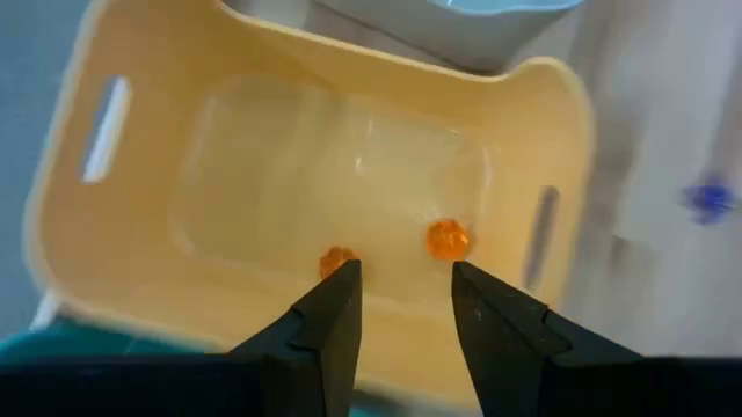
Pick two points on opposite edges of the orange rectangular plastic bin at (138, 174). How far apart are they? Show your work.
Real size: about 20.6 cm
Edges: (48, 140), (571, 248)
Size in the image = sqrt((571 - 48)^2 + (248 - 140)^2) = 534 px
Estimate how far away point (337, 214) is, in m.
0.220
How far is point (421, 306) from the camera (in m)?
0.215
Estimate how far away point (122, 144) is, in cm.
16.9
